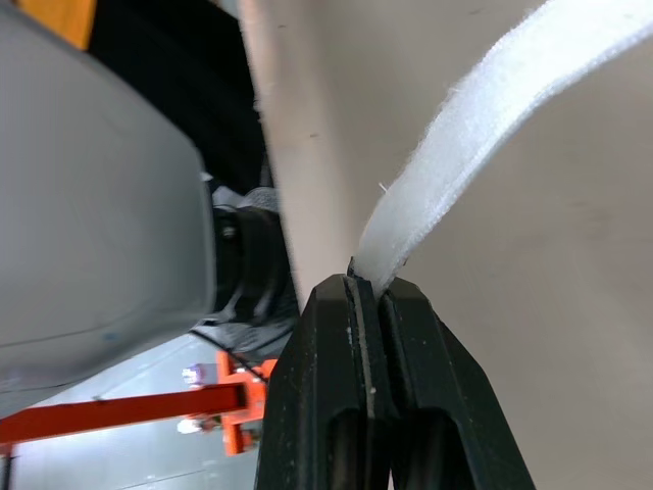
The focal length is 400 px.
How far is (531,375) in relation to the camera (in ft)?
0.329

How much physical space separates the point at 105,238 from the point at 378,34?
0.141m

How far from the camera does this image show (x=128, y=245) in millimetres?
176

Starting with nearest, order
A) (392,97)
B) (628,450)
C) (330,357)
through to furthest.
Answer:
1. (330,357)
2. (628,450)
3. (392,97)

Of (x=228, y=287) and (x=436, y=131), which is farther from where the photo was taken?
(x=228, y=287)

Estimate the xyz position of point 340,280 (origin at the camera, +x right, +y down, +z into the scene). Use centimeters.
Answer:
(0.2, 0.6, 8.0)

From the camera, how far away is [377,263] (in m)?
0.080

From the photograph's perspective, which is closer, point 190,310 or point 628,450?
point 628,450

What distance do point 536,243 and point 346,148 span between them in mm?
82

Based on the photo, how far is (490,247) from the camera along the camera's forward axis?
11.3cm

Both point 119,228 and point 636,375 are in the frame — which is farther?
point 119,228

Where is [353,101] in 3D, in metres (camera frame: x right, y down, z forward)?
(0.009, -0.059, 0.160)

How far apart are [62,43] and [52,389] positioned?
0.528ft

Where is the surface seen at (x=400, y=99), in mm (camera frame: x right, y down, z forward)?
(26, -54, 145)

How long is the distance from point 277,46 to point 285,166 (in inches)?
2.68

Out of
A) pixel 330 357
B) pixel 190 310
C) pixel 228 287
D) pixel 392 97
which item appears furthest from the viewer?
pixel 228 287

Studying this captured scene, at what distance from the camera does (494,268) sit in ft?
0.364

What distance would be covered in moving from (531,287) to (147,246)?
0.161 m

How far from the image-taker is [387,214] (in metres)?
0.078

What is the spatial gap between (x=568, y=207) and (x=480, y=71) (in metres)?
0.052

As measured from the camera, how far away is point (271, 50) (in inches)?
8.01

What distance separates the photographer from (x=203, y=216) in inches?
8.99

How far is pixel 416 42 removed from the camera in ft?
0.473
